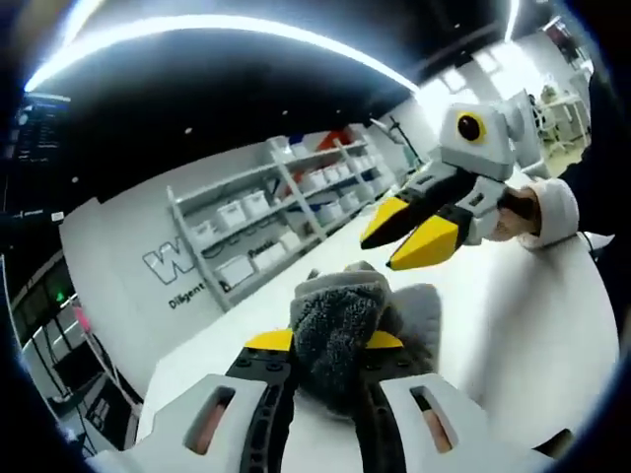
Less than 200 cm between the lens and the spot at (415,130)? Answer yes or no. No.
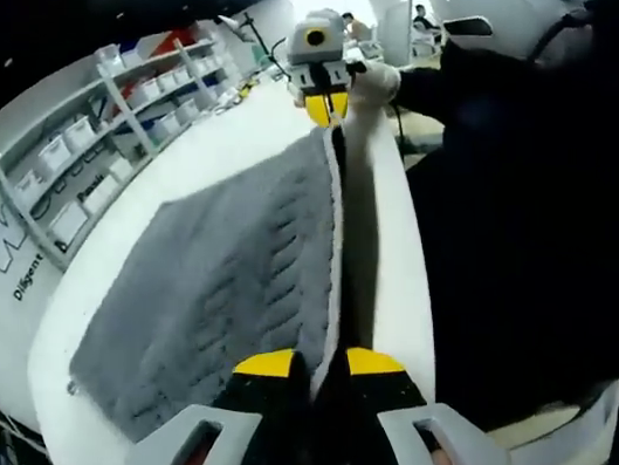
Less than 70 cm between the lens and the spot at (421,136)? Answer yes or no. Yes.
